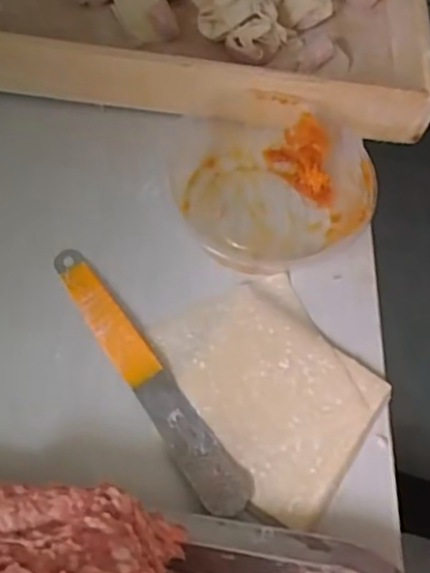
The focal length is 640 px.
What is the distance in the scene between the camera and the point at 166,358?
0.32 meters

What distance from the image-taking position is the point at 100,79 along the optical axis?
0.36 meters

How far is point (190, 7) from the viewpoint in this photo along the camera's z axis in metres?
0.41

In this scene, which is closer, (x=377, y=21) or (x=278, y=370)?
(x=278, y=370)

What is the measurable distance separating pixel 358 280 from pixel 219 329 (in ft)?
0.28

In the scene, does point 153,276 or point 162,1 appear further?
point 162,1

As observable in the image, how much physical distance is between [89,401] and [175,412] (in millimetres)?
42

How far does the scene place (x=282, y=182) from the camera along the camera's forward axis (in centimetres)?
37.6

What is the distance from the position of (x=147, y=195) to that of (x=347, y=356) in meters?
0.14

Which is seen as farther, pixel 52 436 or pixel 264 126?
pixel 264 126

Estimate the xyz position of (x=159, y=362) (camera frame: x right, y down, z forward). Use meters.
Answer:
(-0.027, 0.037, 0.317)

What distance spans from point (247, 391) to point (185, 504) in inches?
2.36

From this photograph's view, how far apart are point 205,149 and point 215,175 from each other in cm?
2.1

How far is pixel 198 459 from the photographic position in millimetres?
298

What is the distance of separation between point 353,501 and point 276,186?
17.2cm

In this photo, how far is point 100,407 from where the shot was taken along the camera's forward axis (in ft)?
1.01

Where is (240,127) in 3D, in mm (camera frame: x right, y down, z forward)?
(15, -97, 384)

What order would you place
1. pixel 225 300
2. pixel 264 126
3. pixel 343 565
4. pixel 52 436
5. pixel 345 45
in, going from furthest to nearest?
pixel 345 45 > pixel 264 126 > pixel 225 300 > pixel 52 436 > pixel 343 565

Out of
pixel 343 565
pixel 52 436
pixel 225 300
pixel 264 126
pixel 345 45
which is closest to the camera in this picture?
pixel 343 565

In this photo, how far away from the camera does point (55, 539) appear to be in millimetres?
236

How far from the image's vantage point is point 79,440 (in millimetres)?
302

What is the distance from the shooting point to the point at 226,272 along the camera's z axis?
0.34 metres

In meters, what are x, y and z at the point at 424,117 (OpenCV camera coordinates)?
(0.123, -0.099, 0.372)
